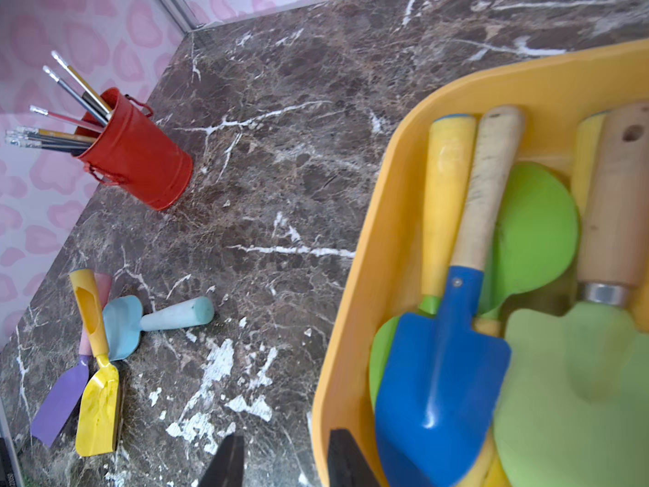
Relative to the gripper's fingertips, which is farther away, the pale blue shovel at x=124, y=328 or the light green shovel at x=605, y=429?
the pale blue shovel
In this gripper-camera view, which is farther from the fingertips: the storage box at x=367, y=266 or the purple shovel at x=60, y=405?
the purple shovel
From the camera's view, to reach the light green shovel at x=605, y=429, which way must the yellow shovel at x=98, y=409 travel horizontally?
right
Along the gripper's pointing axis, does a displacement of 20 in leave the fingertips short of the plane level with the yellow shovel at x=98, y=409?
no
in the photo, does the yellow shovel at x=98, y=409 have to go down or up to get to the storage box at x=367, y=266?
up
